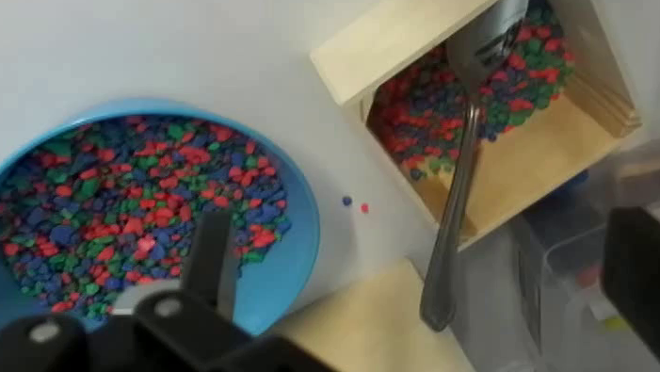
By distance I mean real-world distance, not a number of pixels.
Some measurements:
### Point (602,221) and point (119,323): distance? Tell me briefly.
Roughly 40.9 centimetres.

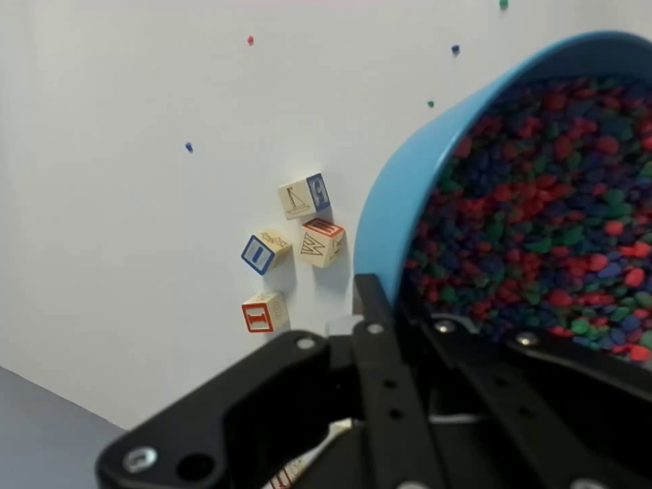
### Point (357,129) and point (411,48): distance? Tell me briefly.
Roughly 7.4 centimetres.

